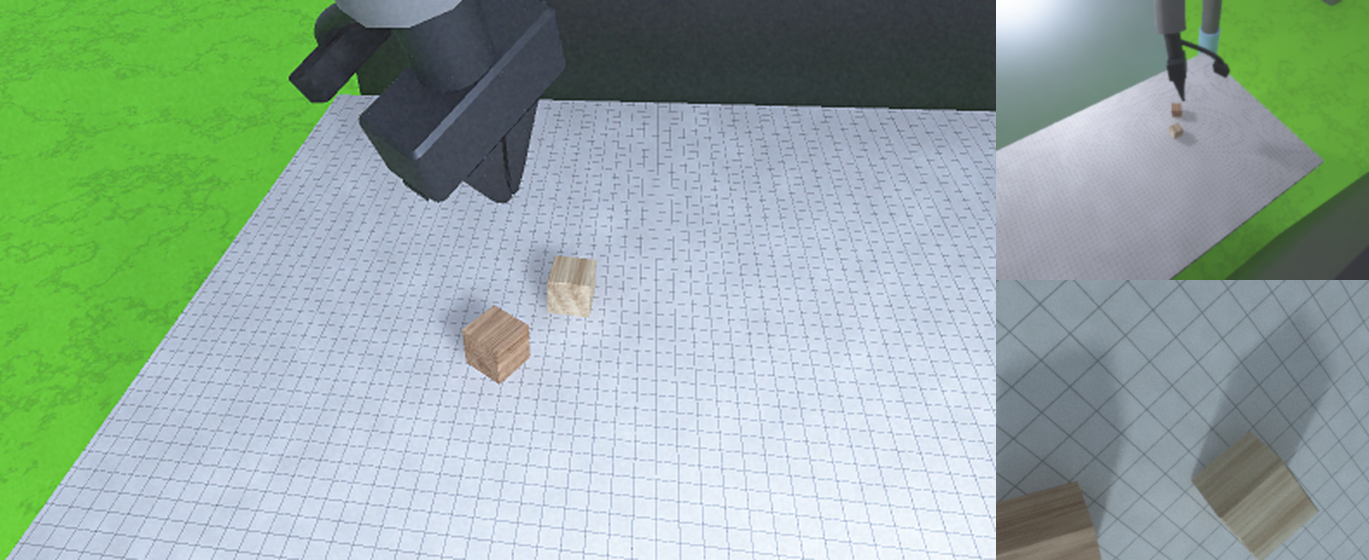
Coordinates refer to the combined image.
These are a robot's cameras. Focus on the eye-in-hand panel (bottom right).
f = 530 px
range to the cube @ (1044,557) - 182 mm.
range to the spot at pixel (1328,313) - 224 mm.
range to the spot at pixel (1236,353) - 216 mm.
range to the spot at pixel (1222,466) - 224 mm.
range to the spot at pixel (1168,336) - 205 mm.
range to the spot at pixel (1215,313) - 207 mm.
